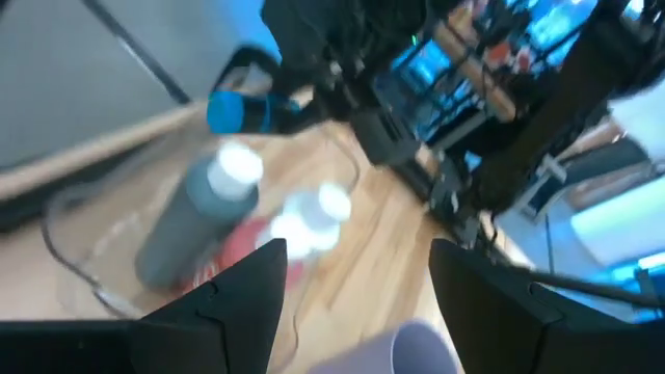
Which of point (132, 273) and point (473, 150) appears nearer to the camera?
point (132, 273)

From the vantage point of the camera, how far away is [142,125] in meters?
0.356

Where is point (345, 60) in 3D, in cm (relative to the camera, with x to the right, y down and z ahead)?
(0.6, -7.6, 19.7)

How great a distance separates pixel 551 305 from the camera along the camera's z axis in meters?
0.065

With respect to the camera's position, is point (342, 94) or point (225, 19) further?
point (225, 19)

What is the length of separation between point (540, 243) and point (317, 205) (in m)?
3.625

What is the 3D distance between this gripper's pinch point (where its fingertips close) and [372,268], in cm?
36.7

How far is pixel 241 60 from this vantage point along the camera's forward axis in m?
0.510

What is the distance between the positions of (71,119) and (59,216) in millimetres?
1166

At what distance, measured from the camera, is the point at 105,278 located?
26.7 cm

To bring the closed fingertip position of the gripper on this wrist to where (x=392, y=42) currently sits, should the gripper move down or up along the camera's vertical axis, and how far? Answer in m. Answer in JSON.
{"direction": "up", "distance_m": 0.114}

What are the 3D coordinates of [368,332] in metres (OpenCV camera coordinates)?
(0.040, 0.171, 0.402)

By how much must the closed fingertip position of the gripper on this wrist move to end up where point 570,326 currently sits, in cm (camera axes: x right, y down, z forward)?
(3.0, 0.4, -5.3)

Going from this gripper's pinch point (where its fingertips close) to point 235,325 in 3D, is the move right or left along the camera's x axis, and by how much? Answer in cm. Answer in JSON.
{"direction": "left", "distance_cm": 2.8}

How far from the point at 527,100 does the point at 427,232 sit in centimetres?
138.9

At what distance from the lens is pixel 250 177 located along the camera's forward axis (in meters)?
0.198

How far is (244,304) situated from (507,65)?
1.976 metres

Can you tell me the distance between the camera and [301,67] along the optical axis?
0.635ft

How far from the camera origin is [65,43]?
1304 mm

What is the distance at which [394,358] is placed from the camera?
0.986 ft

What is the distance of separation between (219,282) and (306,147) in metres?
0.448

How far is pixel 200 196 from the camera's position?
0.644 feet

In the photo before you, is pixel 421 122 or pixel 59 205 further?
pixel 421 122

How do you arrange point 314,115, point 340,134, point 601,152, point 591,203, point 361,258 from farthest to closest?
point 591,203 > point 601,152 > point 340,134 > point 361,258 > point 314,115

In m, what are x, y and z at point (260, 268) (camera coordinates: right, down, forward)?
(-0.018, 0.019, 0.080)

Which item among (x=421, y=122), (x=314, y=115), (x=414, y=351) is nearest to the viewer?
(x=314, y=115)

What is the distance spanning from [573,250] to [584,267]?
0.652 ft
